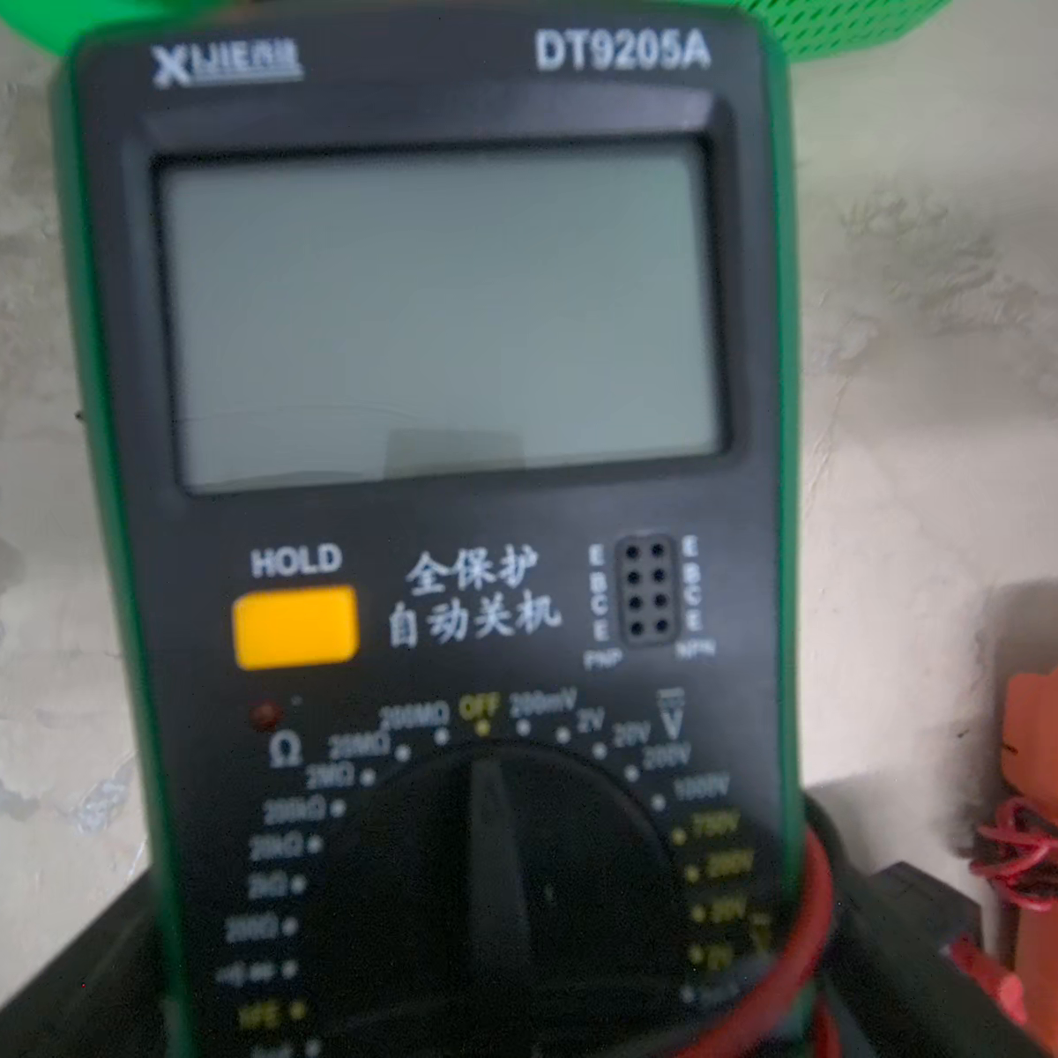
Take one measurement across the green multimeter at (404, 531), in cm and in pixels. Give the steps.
Actual span ~ 7.8 cm
Opposite edges: (107, 543), (795, 516)
Span in the image = sqrt((795 - 107)**2 + (543 - 516)**2) = 689 px
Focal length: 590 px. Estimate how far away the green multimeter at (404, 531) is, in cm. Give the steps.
Distance from the camera = focal length * actual span / span in the image = 590 * 7.8 / 689 = 6.7 cm
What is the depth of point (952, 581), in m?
0.244
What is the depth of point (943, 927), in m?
0.188
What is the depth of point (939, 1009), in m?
0.065
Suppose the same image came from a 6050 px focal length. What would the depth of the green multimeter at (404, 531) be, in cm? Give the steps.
Distance from the camera = focal length * actual span / span in the image = 6050 * 7.8 / 689 = 68.5 cm
